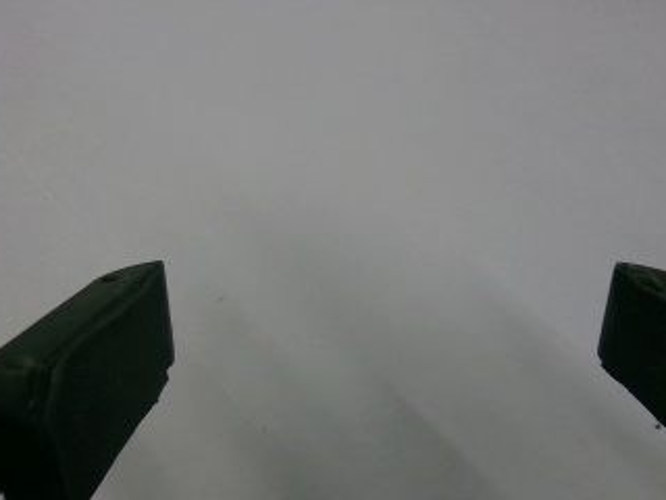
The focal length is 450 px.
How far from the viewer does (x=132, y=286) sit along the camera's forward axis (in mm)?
77

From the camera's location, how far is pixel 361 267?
15.5 cm

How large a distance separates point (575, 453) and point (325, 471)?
7.2cm

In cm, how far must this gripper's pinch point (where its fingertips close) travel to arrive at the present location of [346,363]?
3.7

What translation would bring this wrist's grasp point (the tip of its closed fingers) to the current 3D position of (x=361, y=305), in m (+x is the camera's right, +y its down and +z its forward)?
(-0.003, 0.010, 0.035)

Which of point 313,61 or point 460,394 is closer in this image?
point 460,394

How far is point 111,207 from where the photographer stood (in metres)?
0.16

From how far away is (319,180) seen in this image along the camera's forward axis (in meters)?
0.17

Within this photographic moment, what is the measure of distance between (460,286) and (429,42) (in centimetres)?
14.3

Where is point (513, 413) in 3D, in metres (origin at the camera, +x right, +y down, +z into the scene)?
(0.054, 0.049, 0.132)

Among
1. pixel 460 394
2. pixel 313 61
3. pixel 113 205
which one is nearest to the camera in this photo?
pixel 460 394

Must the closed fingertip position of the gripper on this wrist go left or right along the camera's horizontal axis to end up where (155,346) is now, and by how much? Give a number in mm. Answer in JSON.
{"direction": "left", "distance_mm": 44}

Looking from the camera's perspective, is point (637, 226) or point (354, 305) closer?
point (354, 305)

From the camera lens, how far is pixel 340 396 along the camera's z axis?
0.13 meters

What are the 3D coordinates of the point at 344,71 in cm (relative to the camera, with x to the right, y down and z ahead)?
(0.6, -8.4, 21.2)

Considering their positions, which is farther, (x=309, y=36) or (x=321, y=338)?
(x=309, y=36)

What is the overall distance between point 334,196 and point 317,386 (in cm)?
7.1

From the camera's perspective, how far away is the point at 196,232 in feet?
0.52

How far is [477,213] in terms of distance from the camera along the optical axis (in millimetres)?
172

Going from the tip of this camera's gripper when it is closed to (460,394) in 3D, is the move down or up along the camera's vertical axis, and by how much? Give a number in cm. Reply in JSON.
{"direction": "down", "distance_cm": 3.5}

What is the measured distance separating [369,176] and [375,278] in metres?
0.05

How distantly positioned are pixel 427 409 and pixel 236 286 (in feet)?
0.23

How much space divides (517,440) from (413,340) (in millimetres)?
41

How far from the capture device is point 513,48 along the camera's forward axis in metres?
0.23

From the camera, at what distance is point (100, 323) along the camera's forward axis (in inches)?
2.63

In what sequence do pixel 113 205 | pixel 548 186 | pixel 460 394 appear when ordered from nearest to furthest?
pixel 460 394, pixel 113 205, pixel 548 186

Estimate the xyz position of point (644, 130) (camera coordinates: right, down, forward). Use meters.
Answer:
(0.148, -0.057, 0.209)
